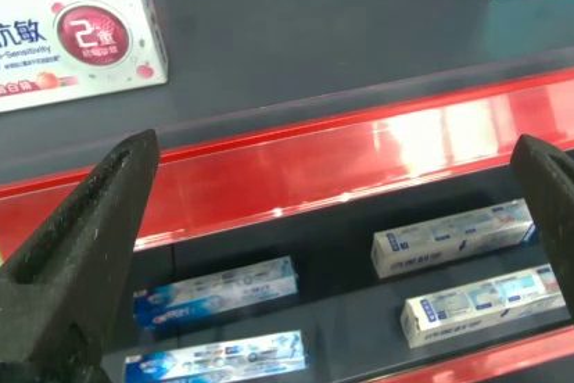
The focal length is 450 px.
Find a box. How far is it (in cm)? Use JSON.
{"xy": [415, 246], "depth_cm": 60.0}
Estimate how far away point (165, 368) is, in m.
0.53
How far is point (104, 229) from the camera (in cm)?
9.1
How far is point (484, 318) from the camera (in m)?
0.53
